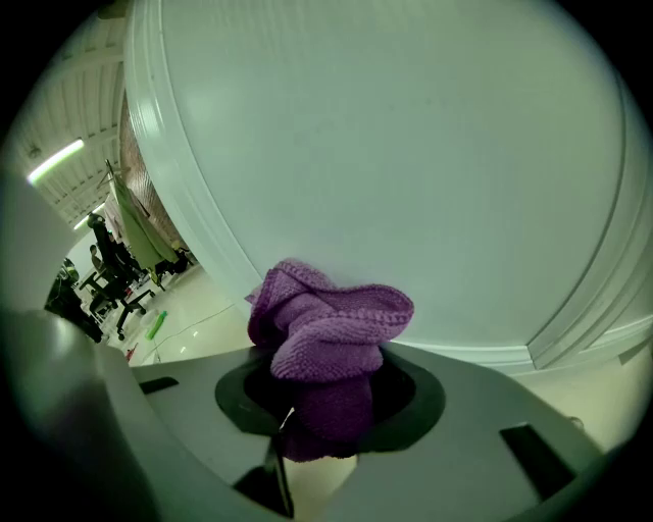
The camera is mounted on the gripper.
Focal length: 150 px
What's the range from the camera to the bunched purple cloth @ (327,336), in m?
0.060 m
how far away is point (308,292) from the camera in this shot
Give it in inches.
3.3 in
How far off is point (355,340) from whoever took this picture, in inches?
2.4 in
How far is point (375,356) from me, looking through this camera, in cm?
6.4 cm
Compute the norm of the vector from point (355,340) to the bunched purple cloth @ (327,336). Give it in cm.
1.2 cm
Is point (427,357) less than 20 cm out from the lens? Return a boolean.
true
